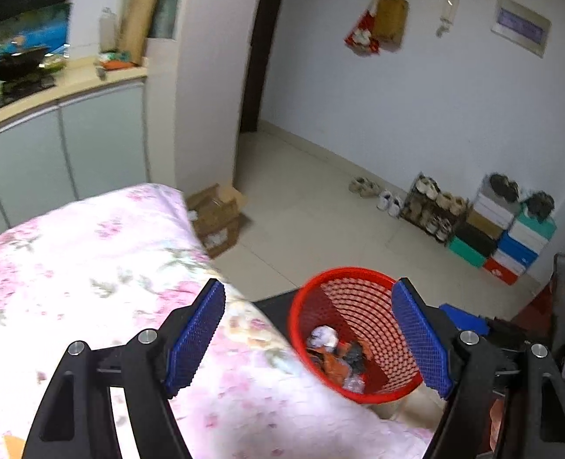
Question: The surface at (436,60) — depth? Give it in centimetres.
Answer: Around 125.9 cm

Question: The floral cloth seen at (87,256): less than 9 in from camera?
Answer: No

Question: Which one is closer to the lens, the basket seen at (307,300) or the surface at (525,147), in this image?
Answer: The basket seen at (307,300)

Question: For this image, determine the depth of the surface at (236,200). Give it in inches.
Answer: Around 45.5 in

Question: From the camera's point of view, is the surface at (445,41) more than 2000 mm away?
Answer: No

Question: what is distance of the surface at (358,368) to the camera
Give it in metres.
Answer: Around 0.408 m

